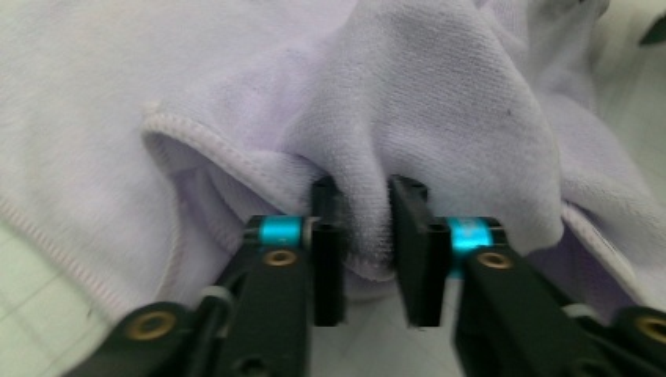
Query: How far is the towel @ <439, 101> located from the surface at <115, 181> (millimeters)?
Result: 131 millimeters
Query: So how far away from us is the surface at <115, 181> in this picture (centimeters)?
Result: 14.1 centimeters
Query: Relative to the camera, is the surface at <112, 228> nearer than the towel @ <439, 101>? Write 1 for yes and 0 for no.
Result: 0
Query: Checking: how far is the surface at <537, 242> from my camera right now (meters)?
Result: 0.113 meters
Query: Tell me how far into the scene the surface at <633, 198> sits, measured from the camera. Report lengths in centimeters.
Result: 12.4 centimeters
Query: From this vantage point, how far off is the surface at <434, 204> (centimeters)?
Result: 11.7 centimeters
